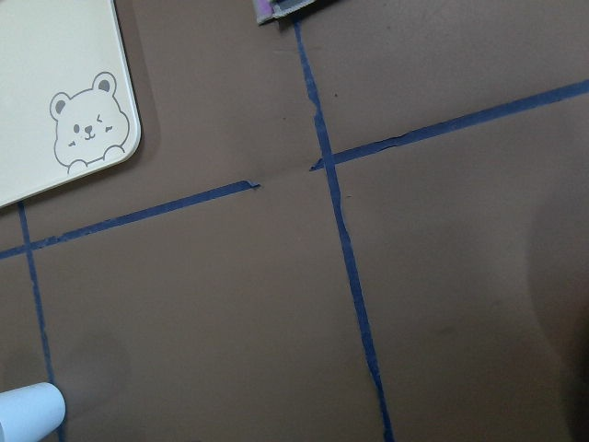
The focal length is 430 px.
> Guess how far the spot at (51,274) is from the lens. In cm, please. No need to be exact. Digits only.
52
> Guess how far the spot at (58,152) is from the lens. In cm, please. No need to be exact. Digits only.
51
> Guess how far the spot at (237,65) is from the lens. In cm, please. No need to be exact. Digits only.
43
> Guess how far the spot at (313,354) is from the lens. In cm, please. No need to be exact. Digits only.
41
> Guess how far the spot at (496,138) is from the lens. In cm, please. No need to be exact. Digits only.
35
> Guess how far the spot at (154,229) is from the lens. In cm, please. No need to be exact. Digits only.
47
